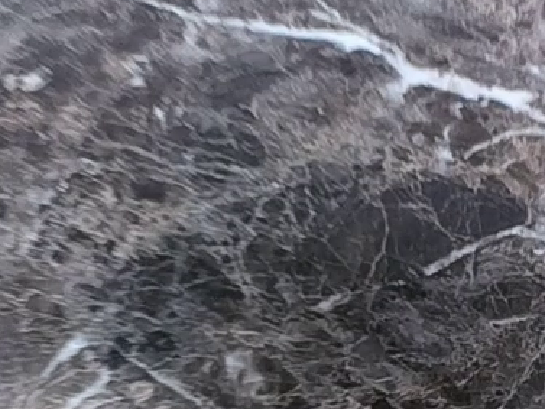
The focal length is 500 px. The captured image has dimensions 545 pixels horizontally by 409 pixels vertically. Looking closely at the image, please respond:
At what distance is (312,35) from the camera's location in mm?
202

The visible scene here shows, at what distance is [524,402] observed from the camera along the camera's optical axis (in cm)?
14.1

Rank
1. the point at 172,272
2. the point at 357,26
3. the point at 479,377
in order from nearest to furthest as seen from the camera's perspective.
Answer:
the point at 479,377, the point at 172,272, the point at 357,26

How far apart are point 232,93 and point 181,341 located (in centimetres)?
9.8

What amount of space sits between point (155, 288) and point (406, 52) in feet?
0.445

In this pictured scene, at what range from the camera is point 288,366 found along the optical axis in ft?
0.513

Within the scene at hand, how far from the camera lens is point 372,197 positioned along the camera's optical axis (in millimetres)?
173

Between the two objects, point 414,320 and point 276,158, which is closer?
point 414,320

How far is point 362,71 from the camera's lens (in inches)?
7.59

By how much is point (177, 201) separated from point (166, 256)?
0.069ft

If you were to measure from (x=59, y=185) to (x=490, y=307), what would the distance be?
0.561 feet

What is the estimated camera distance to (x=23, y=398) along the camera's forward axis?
162 millimetres

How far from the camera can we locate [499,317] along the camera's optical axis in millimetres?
153

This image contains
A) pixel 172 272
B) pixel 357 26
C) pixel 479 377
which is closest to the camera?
pixel 479 377

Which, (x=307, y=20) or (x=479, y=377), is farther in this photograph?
(x=307, y=20)

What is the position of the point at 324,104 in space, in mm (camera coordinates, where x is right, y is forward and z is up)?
(20, 189, 39)

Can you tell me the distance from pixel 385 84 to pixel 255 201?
0.070 metres

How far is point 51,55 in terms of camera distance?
21.8 cm

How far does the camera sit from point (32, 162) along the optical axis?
0.648 feet

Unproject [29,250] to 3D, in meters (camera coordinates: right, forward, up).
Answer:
(-0.098, 0.183, -0.017)

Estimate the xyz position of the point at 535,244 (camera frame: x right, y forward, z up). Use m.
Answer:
(0.094, 0.160, -0.013)

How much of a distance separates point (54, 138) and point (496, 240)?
0.182 metres
